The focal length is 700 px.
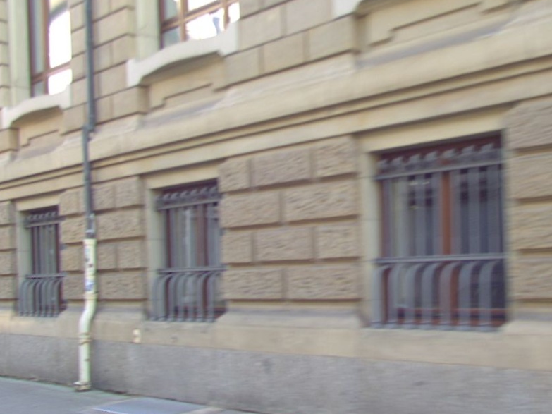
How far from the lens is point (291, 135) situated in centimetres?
724

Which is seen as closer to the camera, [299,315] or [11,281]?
[299,315]

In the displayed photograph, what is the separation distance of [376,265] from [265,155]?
171 centimetres

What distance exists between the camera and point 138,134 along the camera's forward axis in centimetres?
897

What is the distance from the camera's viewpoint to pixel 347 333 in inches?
256

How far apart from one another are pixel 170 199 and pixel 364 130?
3.33 meters

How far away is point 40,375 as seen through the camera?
1066 centimetres

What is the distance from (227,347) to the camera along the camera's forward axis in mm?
7691

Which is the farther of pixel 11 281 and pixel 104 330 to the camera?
pixel 11 281

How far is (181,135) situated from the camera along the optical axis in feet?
27.7

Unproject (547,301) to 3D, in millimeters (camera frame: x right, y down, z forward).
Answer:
(2109, 707, 5271)

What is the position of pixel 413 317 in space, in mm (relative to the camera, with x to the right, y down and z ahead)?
(1296, 1011, 6478)

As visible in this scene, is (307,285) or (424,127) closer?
(424,127)

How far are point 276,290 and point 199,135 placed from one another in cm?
210

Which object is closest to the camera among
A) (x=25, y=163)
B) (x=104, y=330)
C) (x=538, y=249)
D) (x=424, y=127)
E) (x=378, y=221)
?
(x=538, y=249)

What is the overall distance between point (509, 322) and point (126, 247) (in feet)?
17.1

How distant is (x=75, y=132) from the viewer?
10.5m

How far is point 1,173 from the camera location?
456 inches

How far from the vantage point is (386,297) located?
665 centimetres

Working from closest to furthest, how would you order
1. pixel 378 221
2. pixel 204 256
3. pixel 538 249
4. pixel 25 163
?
pixel 538 249 → pixel 378 221 → pixel 204 256 → pixel 25 163

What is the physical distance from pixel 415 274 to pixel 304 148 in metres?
1.71

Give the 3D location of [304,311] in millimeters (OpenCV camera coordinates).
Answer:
(290, 1024, 7027)

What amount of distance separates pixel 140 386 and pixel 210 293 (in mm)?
1478
